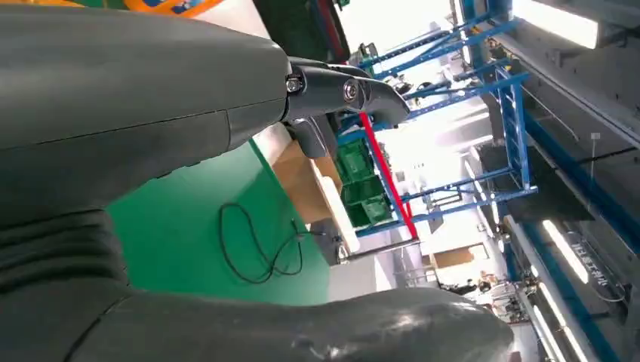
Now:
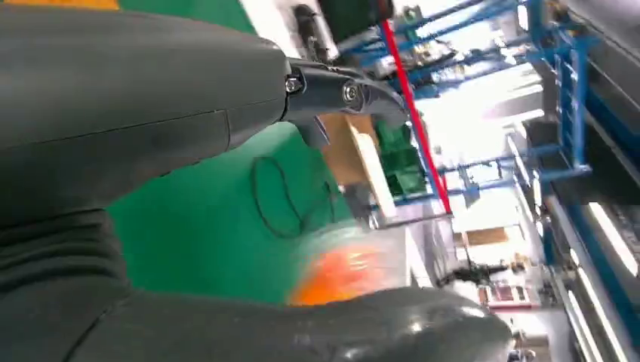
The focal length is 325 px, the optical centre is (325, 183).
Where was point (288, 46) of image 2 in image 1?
hidden
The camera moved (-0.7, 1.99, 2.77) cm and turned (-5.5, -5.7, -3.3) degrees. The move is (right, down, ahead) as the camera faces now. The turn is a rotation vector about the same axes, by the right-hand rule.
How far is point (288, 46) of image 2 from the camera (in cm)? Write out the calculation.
Same point in image 1: hidden, so can't triangulate
Depth by eye: about 81.0 cm
